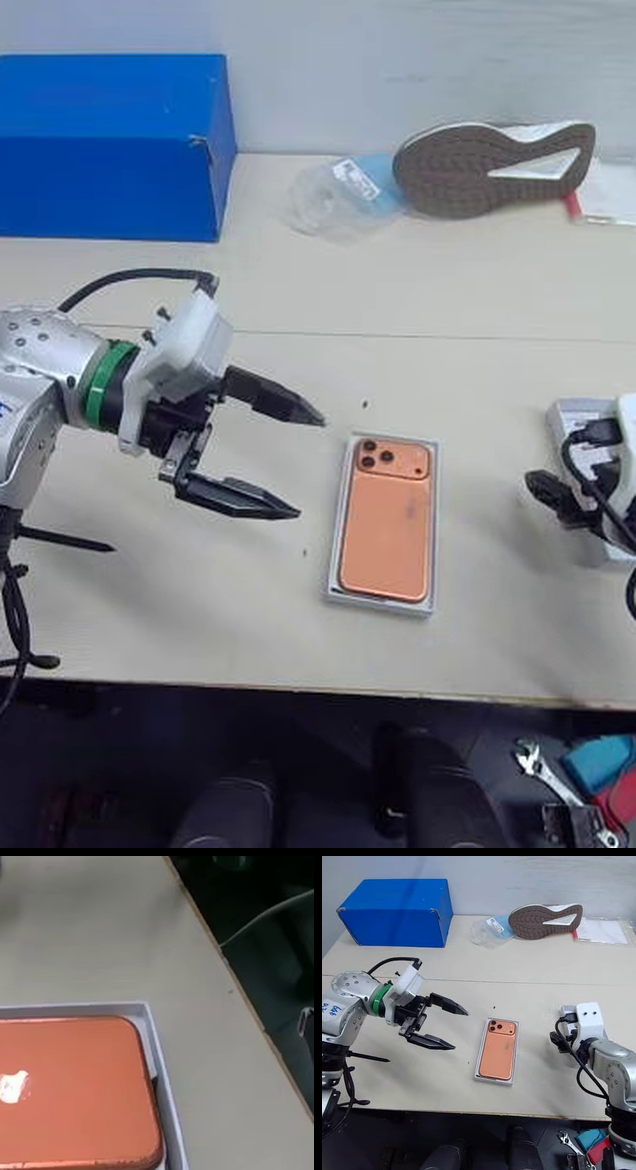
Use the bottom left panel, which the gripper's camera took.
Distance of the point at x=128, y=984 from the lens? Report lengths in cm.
32 centimeters
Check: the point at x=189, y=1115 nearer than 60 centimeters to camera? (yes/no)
yes
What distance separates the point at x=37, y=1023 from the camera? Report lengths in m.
0.26 meters
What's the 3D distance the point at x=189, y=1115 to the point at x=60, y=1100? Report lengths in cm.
7 centimeters
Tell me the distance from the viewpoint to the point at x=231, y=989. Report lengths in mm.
325 millimeters
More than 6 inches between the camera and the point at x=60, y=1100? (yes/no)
yes
